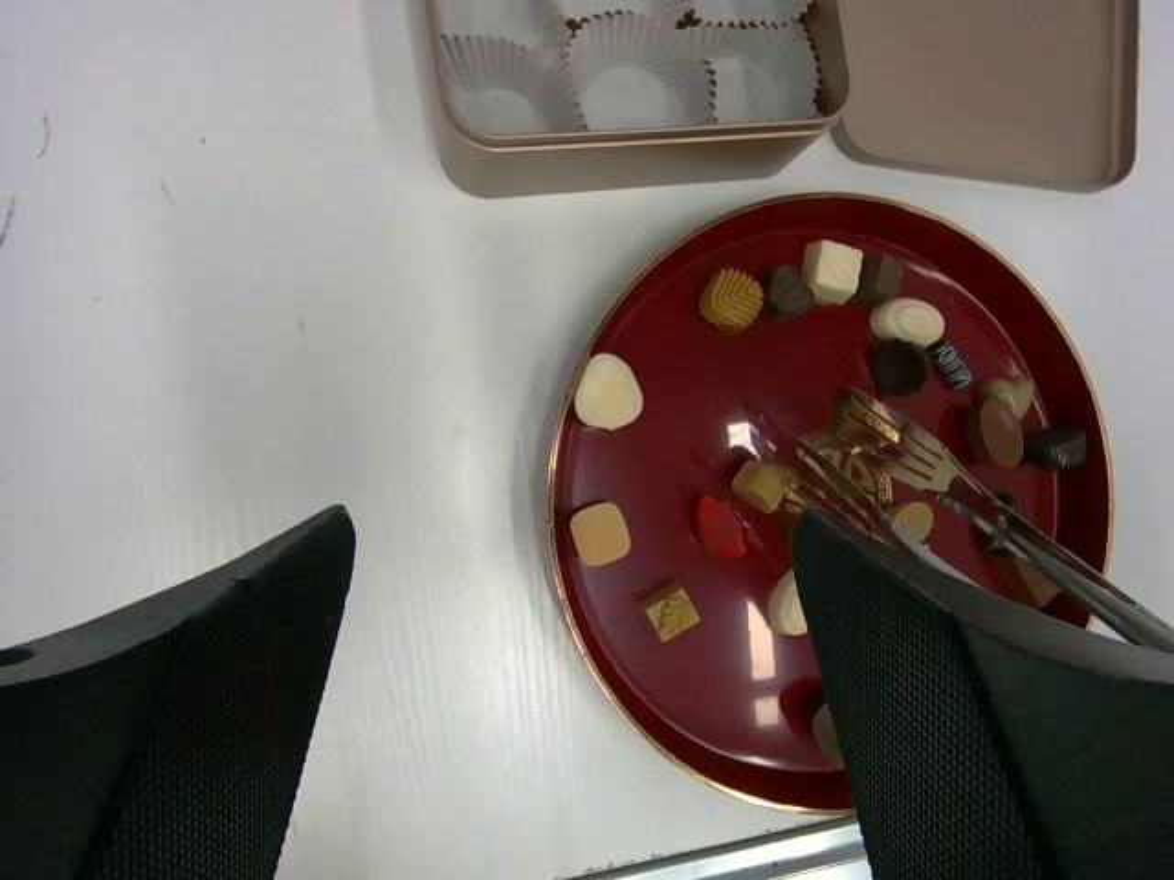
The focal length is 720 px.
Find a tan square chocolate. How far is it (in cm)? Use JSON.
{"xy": [670, 609], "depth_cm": 33.6}
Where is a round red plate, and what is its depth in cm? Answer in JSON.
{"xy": [719, 695], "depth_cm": 35.4}
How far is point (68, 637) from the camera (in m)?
0.09
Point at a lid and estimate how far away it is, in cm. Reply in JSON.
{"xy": [1000, 90], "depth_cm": 40.0}
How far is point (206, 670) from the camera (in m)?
0.09
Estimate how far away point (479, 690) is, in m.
0.34
